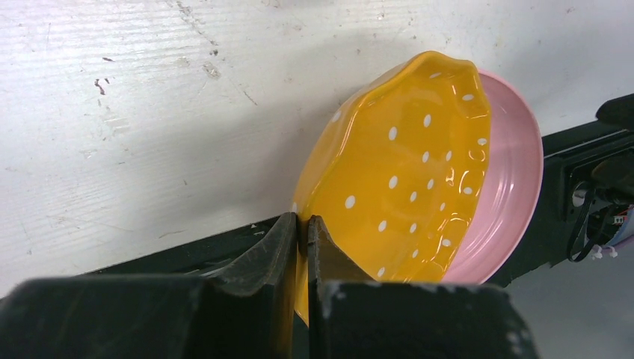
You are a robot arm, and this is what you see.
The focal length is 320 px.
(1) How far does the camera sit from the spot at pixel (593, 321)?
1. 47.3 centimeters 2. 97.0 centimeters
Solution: 1
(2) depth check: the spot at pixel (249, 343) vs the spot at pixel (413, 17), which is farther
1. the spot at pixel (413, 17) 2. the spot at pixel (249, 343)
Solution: 1
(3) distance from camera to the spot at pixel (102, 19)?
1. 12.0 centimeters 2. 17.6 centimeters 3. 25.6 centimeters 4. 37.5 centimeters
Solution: 2
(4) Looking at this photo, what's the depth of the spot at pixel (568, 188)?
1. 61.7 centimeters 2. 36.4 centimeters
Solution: 2
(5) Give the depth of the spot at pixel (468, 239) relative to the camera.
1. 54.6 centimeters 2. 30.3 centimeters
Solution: 2
